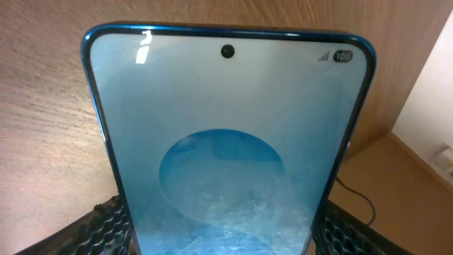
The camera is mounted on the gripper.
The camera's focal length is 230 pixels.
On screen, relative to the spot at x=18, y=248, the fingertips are higher.
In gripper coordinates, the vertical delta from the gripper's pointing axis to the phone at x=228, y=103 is 0.050 m up.
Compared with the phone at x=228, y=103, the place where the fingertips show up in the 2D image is lower.
